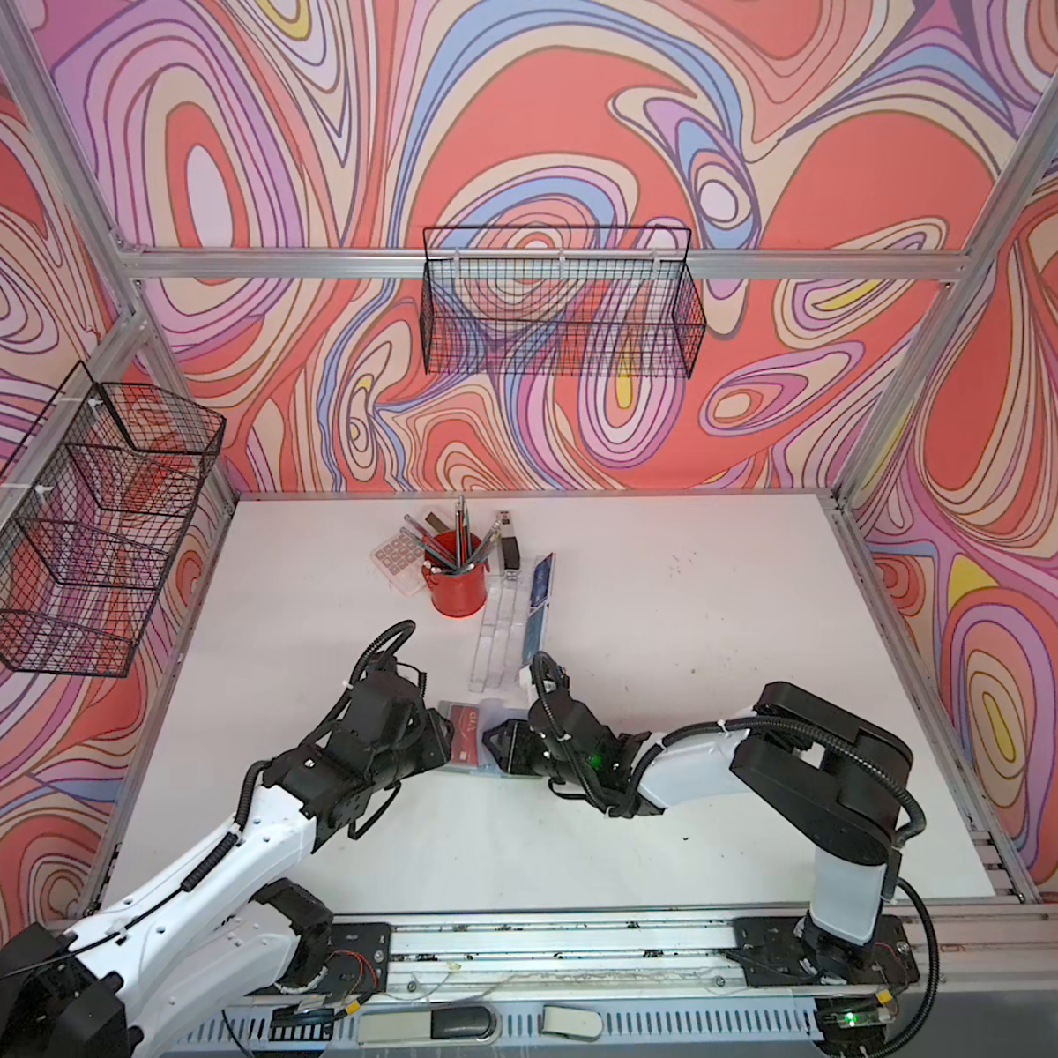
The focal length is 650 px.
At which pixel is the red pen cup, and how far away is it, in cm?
(455, 573), 100.5 cm
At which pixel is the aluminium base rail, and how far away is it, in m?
(859, 979), 0.662 m
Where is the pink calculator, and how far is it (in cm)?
(400, 556), 112.2 cm
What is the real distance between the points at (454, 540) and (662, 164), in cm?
60.3
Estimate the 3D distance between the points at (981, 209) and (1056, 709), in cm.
67.1
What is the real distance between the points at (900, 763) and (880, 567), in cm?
78.9
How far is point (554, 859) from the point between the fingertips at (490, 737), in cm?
17.7
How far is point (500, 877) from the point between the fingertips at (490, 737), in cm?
17.9
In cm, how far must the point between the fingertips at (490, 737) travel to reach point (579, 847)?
18.5
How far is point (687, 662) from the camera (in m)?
1.00
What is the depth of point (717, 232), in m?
0.93
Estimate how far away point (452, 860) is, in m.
0.82
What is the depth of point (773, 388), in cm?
112.9
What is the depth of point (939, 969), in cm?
70.9
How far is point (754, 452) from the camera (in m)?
1.22
